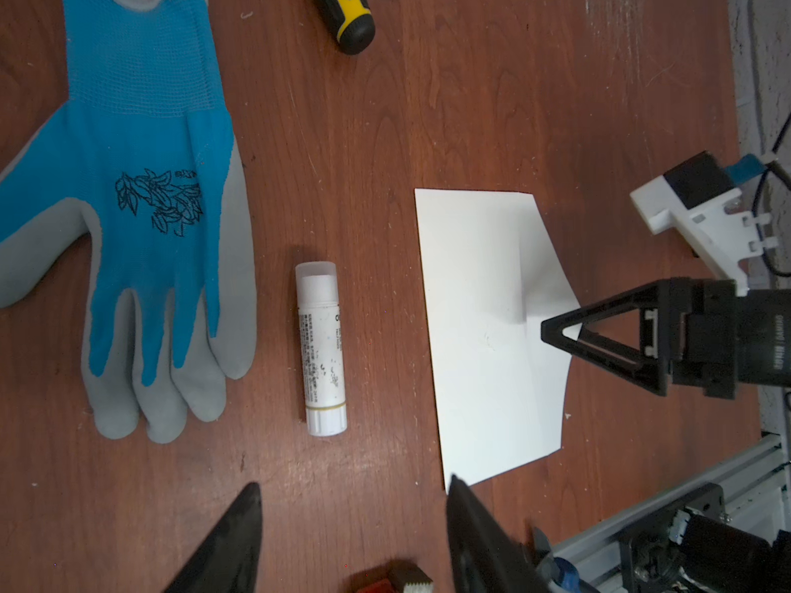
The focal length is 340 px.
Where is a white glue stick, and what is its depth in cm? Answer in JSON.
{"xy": [316, 275], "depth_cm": 20.2}
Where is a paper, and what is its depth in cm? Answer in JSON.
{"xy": [497, 286], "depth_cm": 29.2}
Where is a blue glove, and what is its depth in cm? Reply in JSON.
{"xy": [128, 171], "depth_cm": 17.4}
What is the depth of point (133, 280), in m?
0.166
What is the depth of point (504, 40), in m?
0.311
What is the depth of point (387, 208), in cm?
25.1
